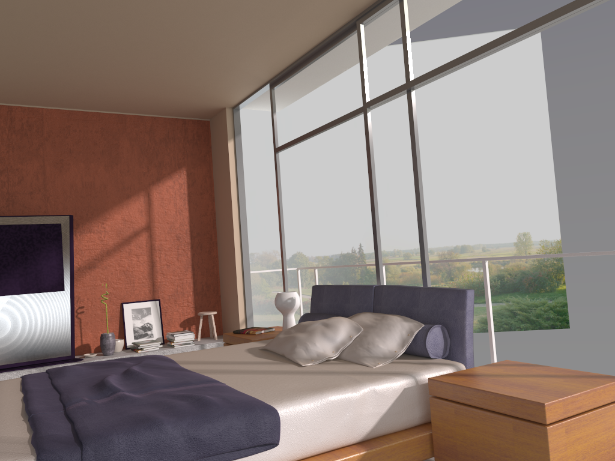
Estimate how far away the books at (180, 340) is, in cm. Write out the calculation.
Opposite edges: (169, 341), (194, 340)
Actual size ≈ 30.1 cm
Size in pixels = √((194 − 169)² + (341 − 340)²) = 25 px
Focal length ≈ 530 px
Distance from the camera = focal length × actual size / size in pixels = 530 × 30.1 / 25 = 638.1 cm
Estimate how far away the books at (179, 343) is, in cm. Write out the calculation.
Opposite edges: (169, 343), (193, 342)
Actual size ≈ 28.9 cm
Size in pixels = √((193 − 169)² + (343 − 342)²) = 24 px
Distance from the camera = focal length × actual size / size in pixels = 530 × 28.9 / 24 = 638.2 cm
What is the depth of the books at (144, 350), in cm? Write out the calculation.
Opposite edges: (133, 350), (160, 346)
Actual size ≈ 32.4 cm
Size in pixels = √((160 − 133)² + (350 − 346)²) = 27 px
Distance from the camera = focal length × actual size / size in pixels = 530 × 32.4 / 27 = 636.0 cm
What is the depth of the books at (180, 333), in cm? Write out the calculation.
Opposite edges: (166, 333), (194, 333)
Actual size ≈ 33.0 cm
Size in pixels = 194 − 166 = 28 px
Distance from the camera = focal length × actual size / size in pixels = 530 × 33.0 / 28 = 624.6 cm
